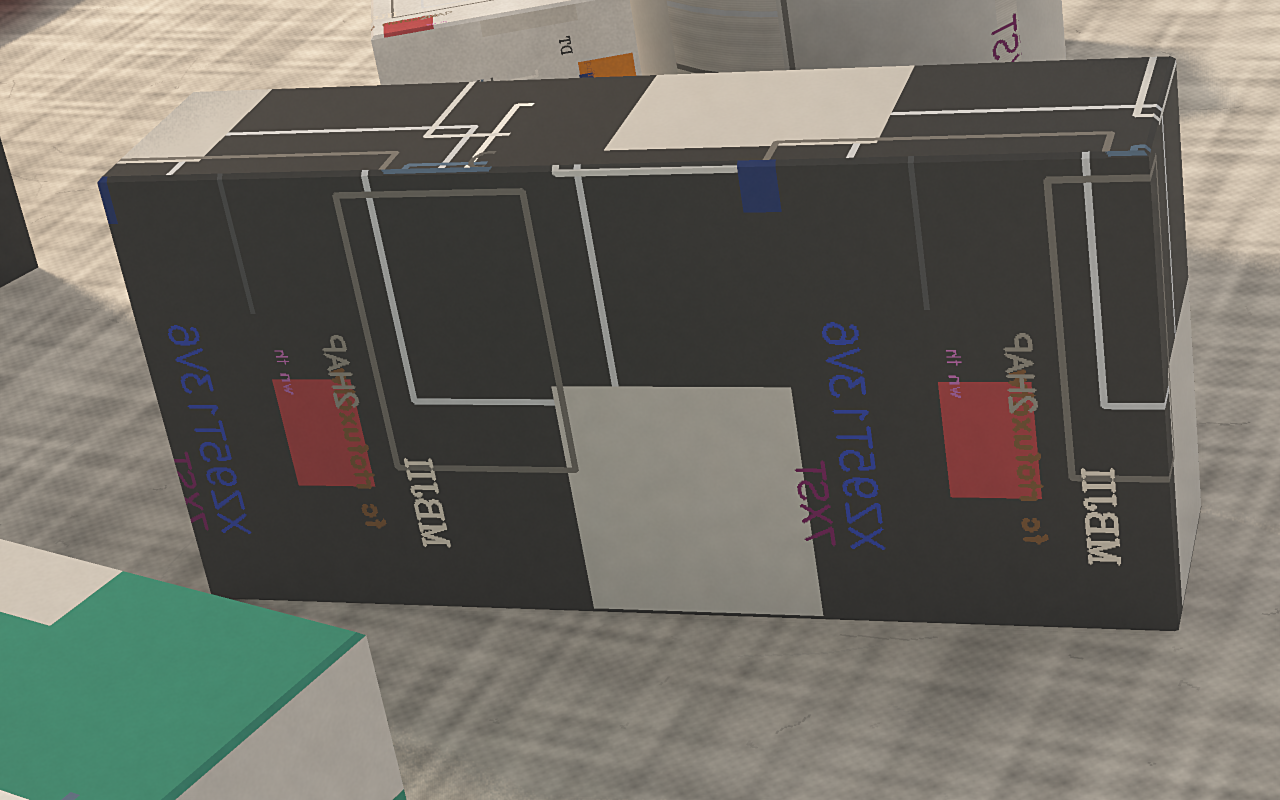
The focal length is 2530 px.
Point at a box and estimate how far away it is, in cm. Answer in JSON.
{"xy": [682, 341], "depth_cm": 42.5}
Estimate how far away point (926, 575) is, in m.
0.43
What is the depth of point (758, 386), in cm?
42.5
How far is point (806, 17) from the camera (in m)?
0.48
